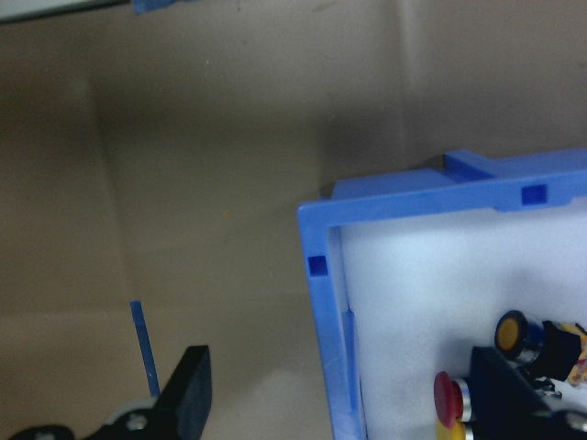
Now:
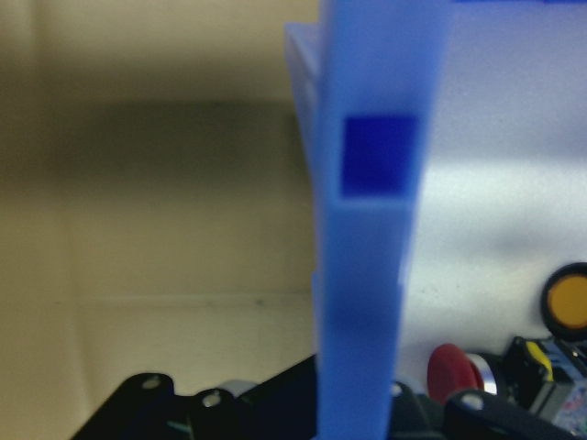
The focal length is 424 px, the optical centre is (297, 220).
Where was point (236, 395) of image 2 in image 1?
on the gripper
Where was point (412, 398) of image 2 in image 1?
on the gripper
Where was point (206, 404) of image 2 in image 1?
on the gripper
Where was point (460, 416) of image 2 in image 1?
on the gripper
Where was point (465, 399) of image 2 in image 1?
on the gripper
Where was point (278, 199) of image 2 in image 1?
out of view
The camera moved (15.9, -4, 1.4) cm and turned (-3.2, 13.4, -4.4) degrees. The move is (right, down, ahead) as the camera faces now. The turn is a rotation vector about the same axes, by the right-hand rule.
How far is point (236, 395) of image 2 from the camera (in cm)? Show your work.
Match in image 1: it moves with the camera, so can't triangulate
Depth by eye ≈ 11.5 cm
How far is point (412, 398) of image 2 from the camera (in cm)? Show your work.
Match in image 1: it moves with the camera, so can't triangulate
Depth by eye ≈ 11.6 cm
